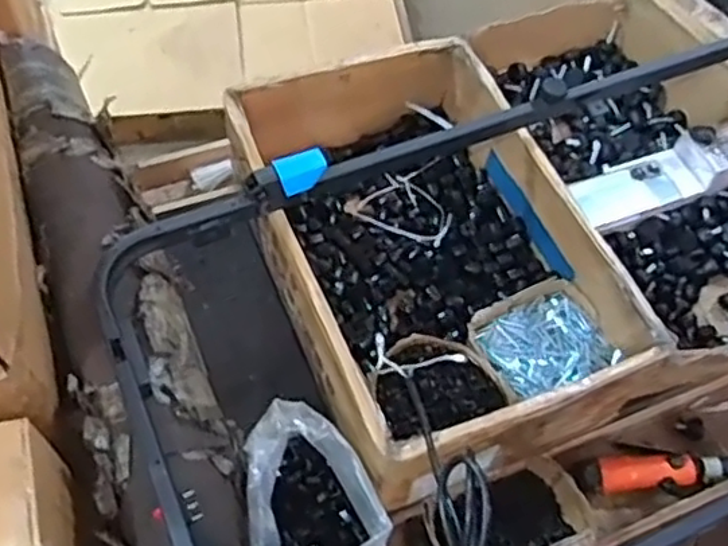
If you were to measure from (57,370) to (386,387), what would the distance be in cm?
34.8

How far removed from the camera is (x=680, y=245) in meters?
1.041

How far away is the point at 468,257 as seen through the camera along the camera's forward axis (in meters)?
1.016

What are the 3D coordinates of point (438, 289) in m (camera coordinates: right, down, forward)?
(0.096, 0.022, 1.003)

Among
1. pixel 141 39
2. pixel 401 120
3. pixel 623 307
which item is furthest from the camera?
pixel 141 39

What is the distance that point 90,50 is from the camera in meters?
2.016

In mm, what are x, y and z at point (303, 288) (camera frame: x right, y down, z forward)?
(-65, 17, 828)

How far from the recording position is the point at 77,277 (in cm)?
79.1

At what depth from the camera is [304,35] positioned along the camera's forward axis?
2054 millimetres

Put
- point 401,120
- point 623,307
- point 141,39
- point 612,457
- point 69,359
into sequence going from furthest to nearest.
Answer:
point 141,39, point 401,120, point 612,457, point 623,307, point 69,359

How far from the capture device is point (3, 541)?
590 millimetres

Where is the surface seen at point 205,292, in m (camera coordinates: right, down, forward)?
(-0.212, 0.026, 1.032)

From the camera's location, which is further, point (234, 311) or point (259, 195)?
point (234, 311)

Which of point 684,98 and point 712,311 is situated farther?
point 684,98

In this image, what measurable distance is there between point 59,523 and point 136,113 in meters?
1.406

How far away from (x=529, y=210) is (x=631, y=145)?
26.1 cm

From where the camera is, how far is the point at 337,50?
2.028 metres

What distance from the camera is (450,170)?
109.3 cm

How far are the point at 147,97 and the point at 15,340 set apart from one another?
137.1cm

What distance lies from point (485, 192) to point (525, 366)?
0.273m

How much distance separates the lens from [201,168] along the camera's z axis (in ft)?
3.704

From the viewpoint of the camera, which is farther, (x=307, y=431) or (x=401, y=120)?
(x=401, y=120)

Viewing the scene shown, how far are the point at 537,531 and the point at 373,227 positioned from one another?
43.9 centimetres
